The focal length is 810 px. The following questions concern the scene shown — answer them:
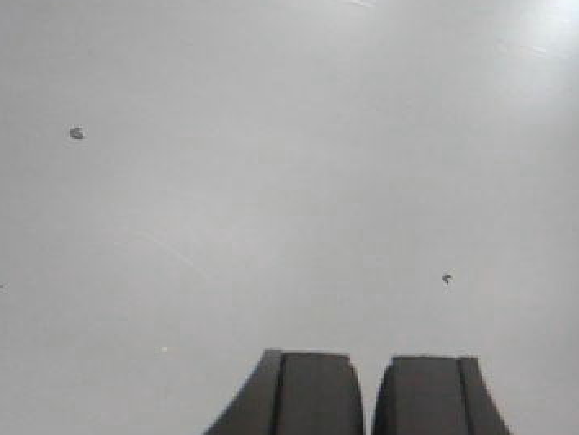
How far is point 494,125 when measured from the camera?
5.918 feet

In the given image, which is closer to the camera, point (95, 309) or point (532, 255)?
point (95, 309)

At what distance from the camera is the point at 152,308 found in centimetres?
129.4

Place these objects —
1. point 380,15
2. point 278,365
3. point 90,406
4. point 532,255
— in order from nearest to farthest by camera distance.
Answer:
1. point 278,365
2. point 90,406
3. point 532,255
4. point 380,15

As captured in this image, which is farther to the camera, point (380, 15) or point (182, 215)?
point (380, 15)

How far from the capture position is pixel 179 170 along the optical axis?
152.8cm

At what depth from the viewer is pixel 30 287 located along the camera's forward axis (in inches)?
50.58

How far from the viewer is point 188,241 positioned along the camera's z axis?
140.7 centimetres

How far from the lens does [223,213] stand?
1466 mm

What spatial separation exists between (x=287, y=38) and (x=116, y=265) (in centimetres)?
80.0

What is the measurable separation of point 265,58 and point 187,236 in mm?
589

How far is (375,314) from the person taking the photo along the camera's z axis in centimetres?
135.7

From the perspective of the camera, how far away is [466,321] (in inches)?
54.36

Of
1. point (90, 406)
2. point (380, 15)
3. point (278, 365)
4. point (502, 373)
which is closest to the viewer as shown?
point (278, 365)

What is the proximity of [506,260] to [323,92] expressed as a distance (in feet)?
1.848

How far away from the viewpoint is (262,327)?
1.302m

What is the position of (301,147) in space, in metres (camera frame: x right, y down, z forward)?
(0.025, -0.141, 1.635)

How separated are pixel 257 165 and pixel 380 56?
52.6 centimetres

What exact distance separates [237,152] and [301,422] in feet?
4.905

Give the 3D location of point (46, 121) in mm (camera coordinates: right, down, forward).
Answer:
(-454, -179, 1559)

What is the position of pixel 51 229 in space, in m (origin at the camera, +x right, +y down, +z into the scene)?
(-0.394, 0.021, 1.375)

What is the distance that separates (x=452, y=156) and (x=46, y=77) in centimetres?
83.9

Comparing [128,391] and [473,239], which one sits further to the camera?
[473,239]
